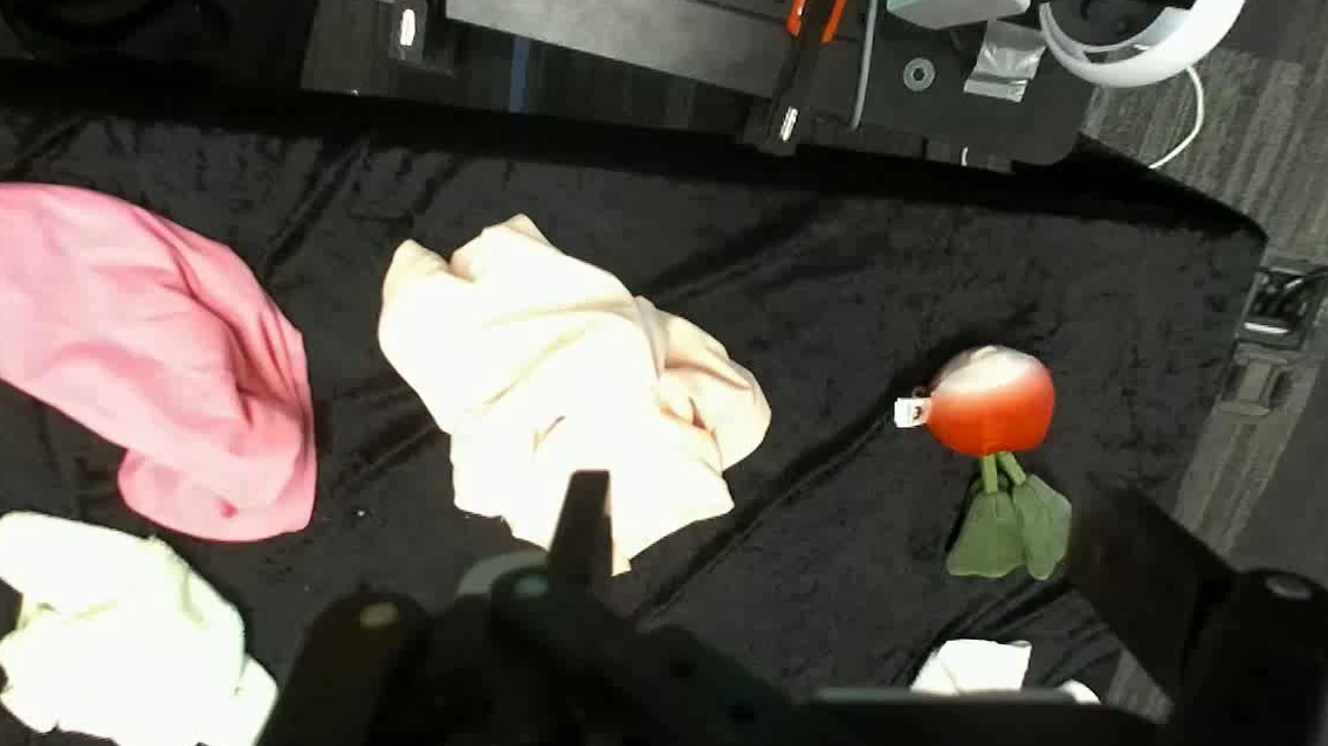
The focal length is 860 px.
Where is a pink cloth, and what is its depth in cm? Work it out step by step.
Pixel: (152, 367)
Edges: (65, 414), (229, 249)
Size in pixels = √((229 − 65)² + (414 − 249)²) = 233 px
Real size ≈ 13.5 cm
Distance = focal length × real size ÷ size in pixels = 860 × 13.5 ÷ 233 = 49.8 cm
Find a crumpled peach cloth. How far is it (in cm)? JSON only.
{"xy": [550, 379], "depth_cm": 53.7}
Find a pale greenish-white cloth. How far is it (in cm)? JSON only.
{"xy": [123, 641], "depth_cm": 61.4}
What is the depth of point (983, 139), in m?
0.560
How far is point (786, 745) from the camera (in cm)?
7.9
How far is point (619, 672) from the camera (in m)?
0.091
